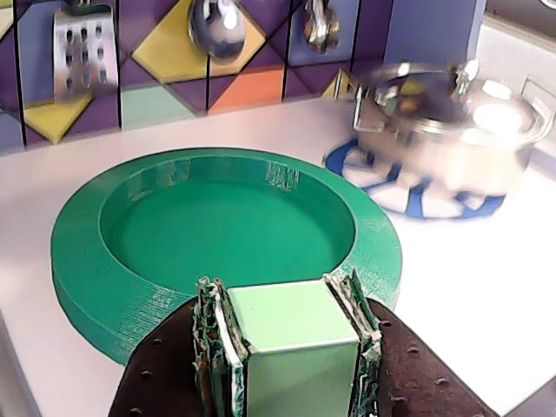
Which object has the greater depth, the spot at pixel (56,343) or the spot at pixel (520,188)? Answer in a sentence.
The spot at pixel (520,188) is the farther one.

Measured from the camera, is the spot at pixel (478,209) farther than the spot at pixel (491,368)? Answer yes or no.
yes

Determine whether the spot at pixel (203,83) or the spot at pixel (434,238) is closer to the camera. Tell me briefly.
Going with the spot at pixel (434,238).

